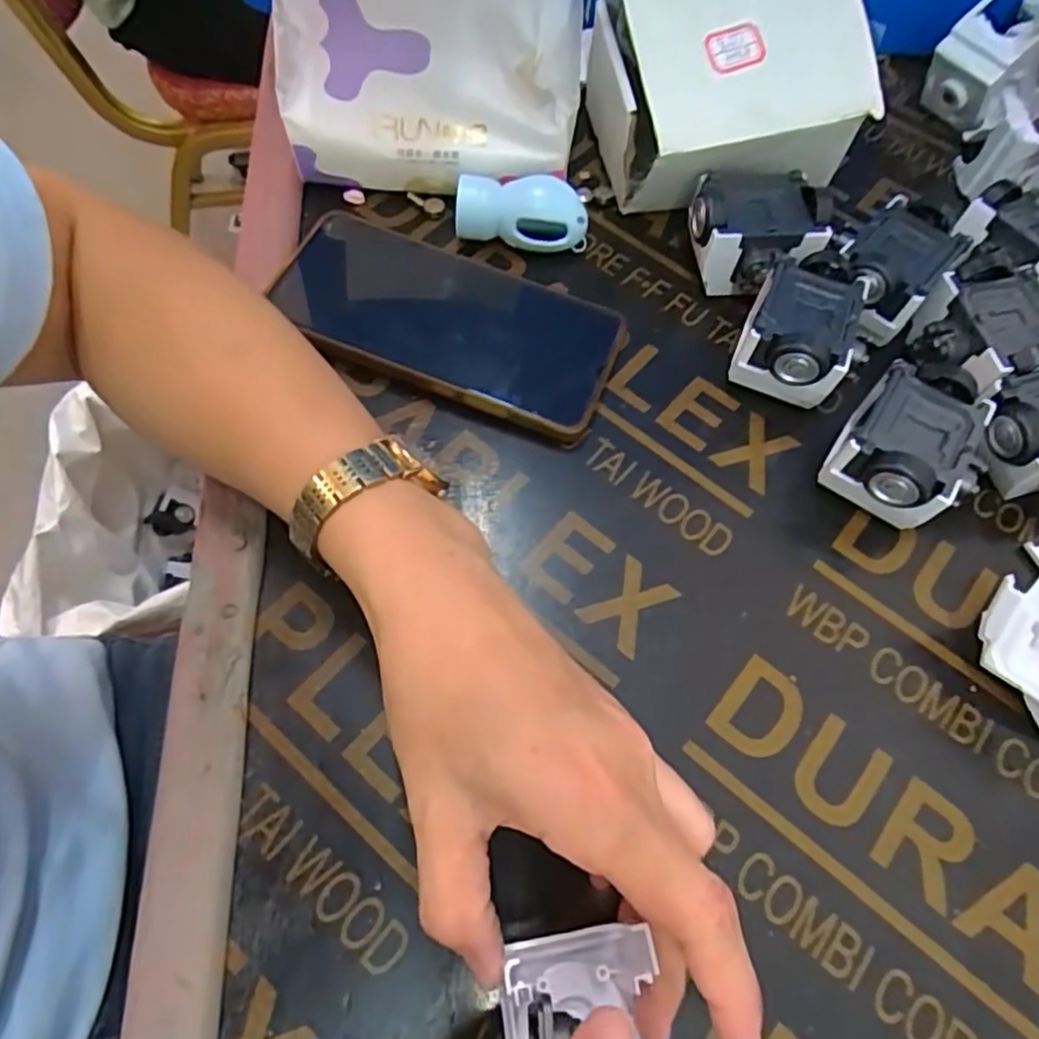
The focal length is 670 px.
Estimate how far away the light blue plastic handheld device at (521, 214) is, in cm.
34.4
